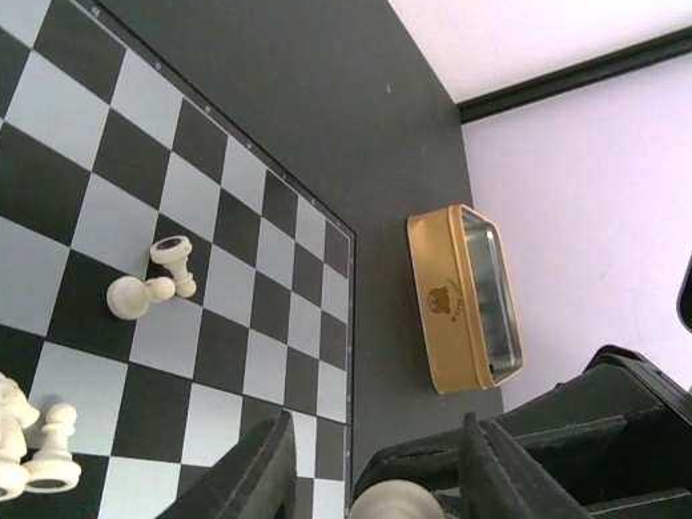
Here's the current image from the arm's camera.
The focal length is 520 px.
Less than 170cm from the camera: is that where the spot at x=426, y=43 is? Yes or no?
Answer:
yes
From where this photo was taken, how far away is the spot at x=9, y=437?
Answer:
14.3cm
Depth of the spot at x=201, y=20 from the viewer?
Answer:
29.9cm
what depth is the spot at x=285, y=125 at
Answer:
35.8cm
